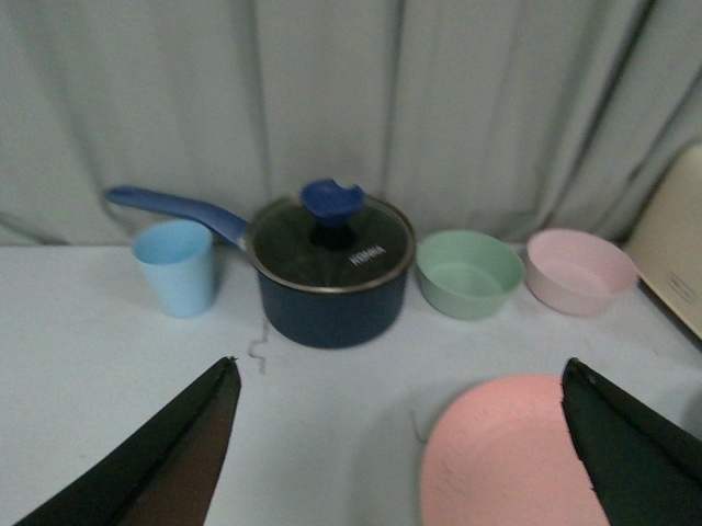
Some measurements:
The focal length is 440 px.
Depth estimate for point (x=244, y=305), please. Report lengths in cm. 49.3 centimeters
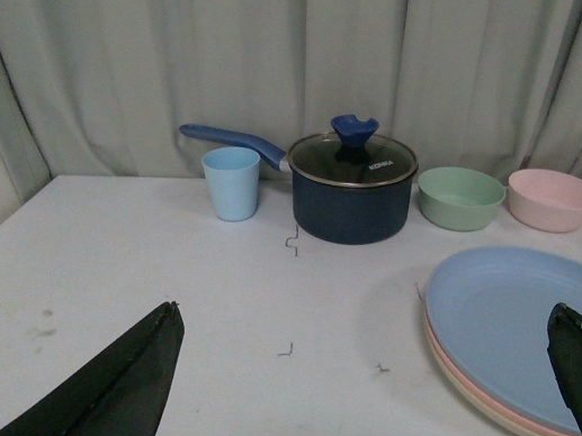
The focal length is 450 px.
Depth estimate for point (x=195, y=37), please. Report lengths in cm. 58.3 centimeters
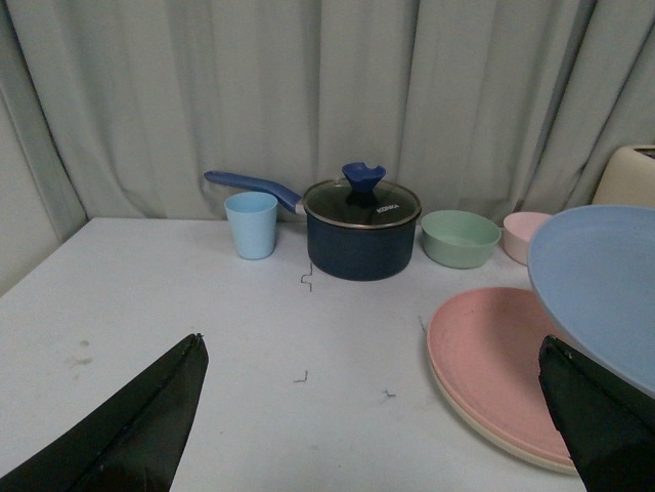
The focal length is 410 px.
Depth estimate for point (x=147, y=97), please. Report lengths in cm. 57.9 centimeters
